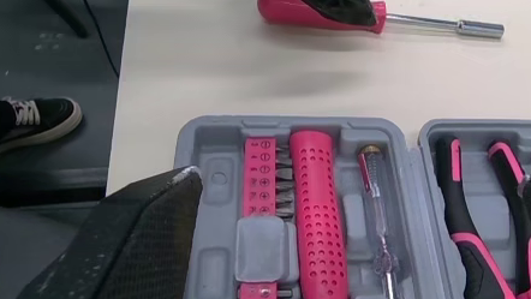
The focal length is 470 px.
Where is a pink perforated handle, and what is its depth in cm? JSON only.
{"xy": [318, 221], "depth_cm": 22.0}
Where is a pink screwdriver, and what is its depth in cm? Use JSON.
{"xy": [281, 7], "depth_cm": 30.4}
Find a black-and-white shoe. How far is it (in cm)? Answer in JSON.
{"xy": [43, 119], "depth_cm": 100.9}
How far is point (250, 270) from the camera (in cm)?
20.4
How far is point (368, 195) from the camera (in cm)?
23.8
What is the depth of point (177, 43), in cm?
30.3
